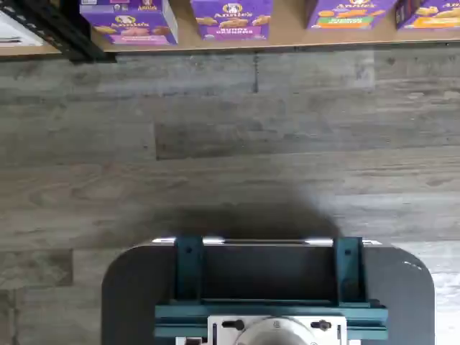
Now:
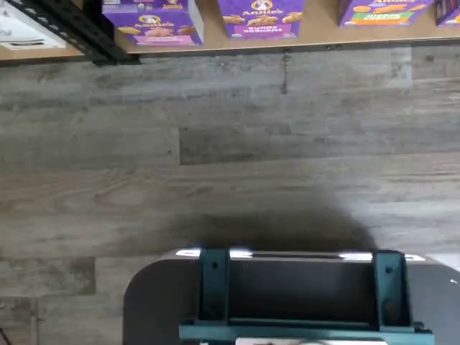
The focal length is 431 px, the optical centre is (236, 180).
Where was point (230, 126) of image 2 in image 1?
[204, 122]
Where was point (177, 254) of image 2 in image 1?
[152, 241]
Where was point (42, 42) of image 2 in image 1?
[19, 40]
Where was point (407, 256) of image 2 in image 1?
[366, 241]
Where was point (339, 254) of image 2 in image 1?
[304, 240]
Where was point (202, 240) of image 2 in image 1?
[176, 231]
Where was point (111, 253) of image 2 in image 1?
[88, 246]
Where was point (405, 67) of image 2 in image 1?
[368, 68]
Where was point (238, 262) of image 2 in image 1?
[211, 247]
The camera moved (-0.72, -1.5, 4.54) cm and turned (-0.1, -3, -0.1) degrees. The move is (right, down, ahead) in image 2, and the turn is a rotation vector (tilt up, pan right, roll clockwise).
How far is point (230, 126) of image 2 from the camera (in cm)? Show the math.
In image 1: (204, 122)
Lens distortion: small
With the camera's turn undone = (204, 122) rotated by (0.1, 3, 0.1) degrees = (227, 121)
Parallax in y = 121 − 126 = -5 px, too small to triangulate
Estimated depth ≈ 95.1 cm
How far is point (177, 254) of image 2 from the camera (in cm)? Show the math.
In image 1: (152, 241)
Lens distortion: small
With the camera's turn undone = (152, 241) rotated by (0.1, 3, 0.1) degrees = (175, 240)
Parallax in y = 240 − 254 = -14 px
Pixels from centre = 240 − 180 = 60 px
Depth = (focal length × move down − pixels from centre × move ahead) ÷ parallax = (431 × (-1.5) − 60 × 4.54) ÷ (-14) = (-646.5 − 272.4) ÷ (-14) = -918.9 ÷ (-14) = 65.6 cm
